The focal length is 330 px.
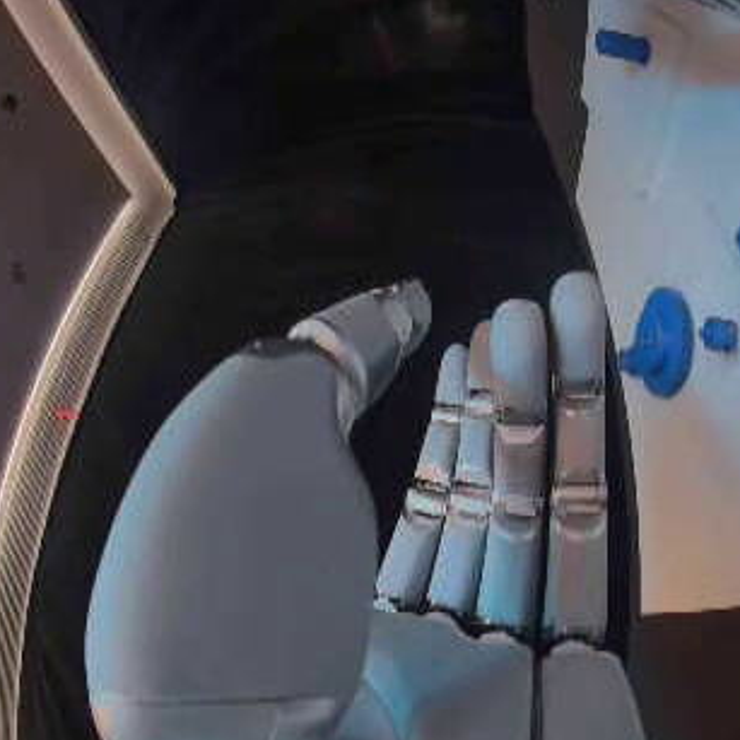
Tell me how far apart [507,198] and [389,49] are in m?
0.476

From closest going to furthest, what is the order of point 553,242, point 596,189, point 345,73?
1. point 596,189
2. point 553,242
3. point 345,73

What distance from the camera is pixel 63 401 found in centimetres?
102.3

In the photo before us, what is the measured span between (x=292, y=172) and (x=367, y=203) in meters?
0.351

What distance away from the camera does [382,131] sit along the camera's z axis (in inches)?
37.22

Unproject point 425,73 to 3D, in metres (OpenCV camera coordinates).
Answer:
(0.159, -0.676, 0.799)

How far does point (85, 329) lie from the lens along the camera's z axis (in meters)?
1.089

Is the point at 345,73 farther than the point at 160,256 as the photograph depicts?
No

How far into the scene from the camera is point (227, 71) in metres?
0.900

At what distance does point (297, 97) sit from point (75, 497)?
143.8cm

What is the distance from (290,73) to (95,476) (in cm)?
129.9

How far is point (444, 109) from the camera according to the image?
0.859 meters

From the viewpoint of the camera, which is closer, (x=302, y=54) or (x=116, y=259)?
(x=302, y=54)

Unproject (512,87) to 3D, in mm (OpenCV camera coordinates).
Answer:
(388, -628, 746)

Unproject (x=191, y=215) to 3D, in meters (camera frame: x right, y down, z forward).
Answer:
(-0.726, -0.529, 1.199)

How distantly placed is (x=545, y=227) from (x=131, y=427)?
4.205ft

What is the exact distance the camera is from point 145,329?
41.68 inches

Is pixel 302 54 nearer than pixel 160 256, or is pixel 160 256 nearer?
pixel 302 54

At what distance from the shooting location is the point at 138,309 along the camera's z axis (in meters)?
1.127

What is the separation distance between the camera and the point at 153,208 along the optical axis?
4.125 feet

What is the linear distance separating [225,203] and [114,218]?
61.0 centimetres

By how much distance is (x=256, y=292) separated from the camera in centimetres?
88.0

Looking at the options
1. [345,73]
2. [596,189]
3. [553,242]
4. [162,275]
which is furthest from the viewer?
[162,275]
